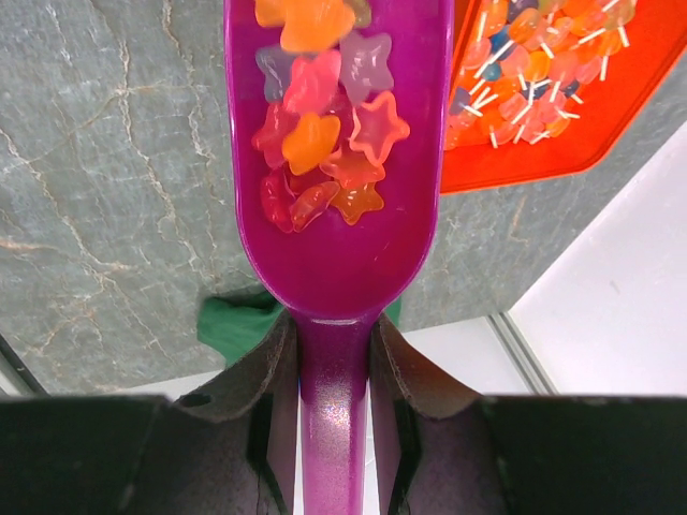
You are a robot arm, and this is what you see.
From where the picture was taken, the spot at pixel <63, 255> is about 33.2 centimeters away.
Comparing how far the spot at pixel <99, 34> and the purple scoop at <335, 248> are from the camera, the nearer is the purple scoop at <335, 248>.
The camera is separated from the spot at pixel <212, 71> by 25.8 centimeters.
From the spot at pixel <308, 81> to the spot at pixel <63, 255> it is 31.3 centimeters.
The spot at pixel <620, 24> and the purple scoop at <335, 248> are 33.6 centimeters apart.
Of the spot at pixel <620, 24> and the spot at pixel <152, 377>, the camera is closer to the spot at pixel <620, 24>.
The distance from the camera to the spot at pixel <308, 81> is 10.7 centimeters.
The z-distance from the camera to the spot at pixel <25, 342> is 39.8 centimeters.
